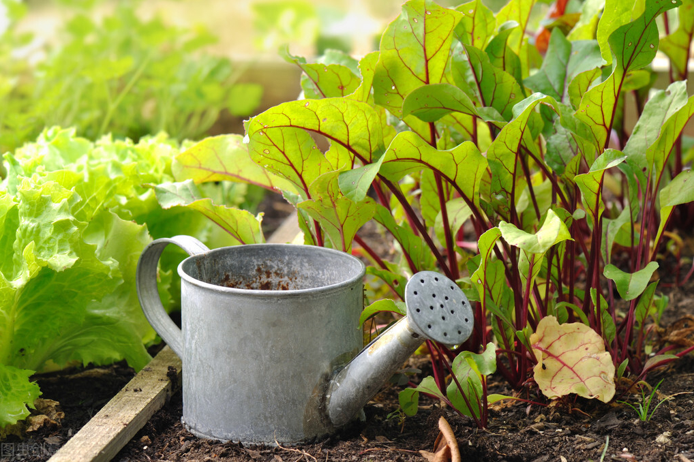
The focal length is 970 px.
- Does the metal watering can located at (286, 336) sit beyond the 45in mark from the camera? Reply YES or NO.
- NO.
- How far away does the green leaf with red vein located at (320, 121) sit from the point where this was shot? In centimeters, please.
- 67.6cm.
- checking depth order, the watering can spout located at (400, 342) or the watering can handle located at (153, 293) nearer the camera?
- The watering can spout.
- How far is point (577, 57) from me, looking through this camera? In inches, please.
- 30.9in.
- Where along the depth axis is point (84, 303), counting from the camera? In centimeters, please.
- 76.5cm.
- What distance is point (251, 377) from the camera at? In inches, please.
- 26.8in.
